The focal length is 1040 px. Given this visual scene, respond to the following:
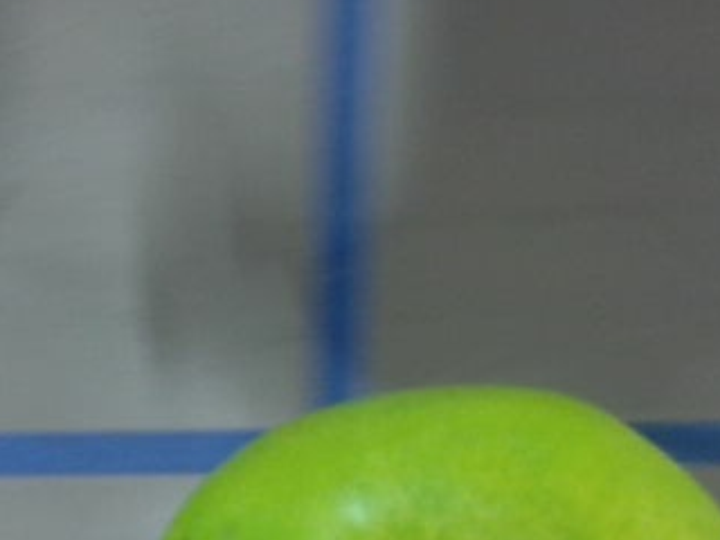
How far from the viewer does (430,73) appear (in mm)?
200

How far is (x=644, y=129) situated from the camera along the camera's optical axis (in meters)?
0.203

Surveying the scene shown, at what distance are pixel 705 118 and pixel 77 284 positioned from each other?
0.128 meters

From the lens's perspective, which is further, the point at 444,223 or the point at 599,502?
the point at 444,223

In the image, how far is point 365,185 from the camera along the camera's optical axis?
8.08 inches

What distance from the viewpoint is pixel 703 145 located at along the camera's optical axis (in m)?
0.204

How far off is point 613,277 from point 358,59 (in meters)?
0.067

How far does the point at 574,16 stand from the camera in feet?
0.647

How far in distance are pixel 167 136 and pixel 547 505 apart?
12.1 cm

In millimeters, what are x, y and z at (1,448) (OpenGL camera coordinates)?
(-76, -38, -219)

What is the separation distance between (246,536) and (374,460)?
0.016m

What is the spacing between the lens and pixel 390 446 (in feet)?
0.374

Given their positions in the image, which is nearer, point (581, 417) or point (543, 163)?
point (581, 417)

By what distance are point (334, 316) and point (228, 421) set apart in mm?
32

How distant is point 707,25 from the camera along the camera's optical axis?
198 millimetres

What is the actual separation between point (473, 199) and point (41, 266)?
0.286ft

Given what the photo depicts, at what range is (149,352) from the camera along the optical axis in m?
0.214

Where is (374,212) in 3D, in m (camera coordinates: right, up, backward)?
(0.003, 0.011, -0.207)

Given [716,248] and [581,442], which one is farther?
[716,248]

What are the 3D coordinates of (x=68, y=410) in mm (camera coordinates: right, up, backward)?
(-61, -29, -217)

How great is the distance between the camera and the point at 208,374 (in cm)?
21.5
